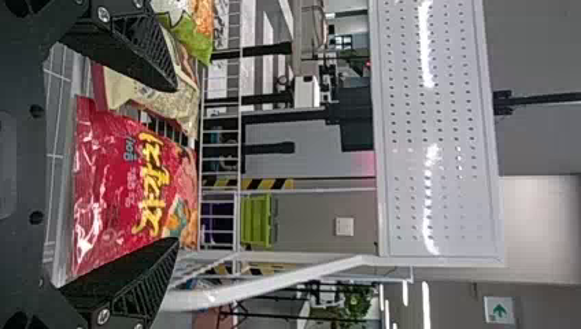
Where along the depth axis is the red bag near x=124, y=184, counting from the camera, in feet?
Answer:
1.1ft
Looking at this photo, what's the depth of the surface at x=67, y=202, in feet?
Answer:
0.9ft
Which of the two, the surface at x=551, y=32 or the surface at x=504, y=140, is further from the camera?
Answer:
the surface at x=504, y=140
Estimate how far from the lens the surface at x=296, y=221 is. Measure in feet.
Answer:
7.2ft
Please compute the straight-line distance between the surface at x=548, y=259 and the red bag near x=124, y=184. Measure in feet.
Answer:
8.1ft
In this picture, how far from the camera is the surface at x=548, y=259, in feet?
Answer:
6.2ft
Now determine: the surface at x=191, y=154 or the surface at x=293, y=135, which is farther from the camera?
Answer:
the surface at x=293, y=135
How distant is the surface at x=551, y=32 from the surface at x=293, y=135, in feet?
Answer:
7.2ft
